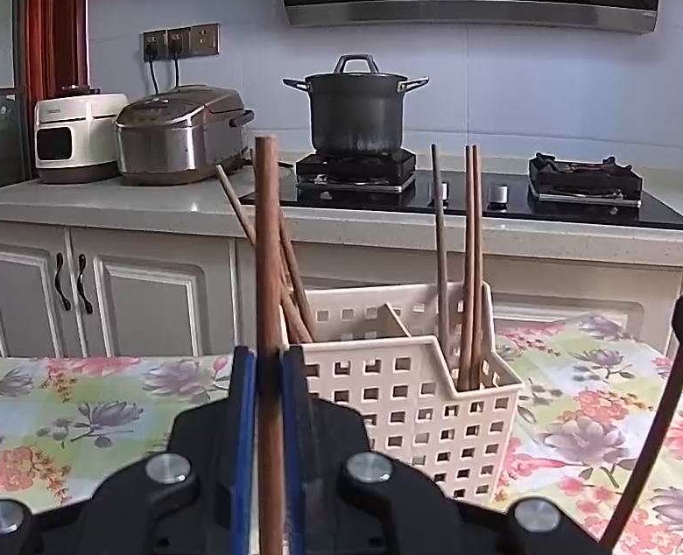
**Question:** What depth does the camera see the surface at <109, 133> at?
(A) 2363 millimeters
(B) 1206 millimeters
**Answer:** (B) 1206 millimeters

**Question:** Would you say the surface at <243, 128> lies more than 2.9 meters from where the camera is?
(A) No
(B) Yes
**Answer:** (A) No

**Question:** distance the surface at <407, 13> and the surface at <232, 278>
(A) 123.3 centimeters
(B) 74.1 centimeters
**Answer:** (B) 74.1 centimeters

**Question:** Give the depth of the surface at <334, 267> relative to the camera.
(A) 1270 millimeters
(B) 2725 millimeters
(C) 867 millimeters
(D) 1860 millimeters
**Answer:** (C) 867 millimeters

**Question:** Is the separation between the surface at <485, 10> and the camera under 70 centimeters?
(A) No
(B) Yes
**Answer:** (A) No

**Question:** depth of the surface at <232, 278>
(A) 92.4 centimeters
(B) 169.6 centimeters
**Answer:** (A) 92.4 centimeters

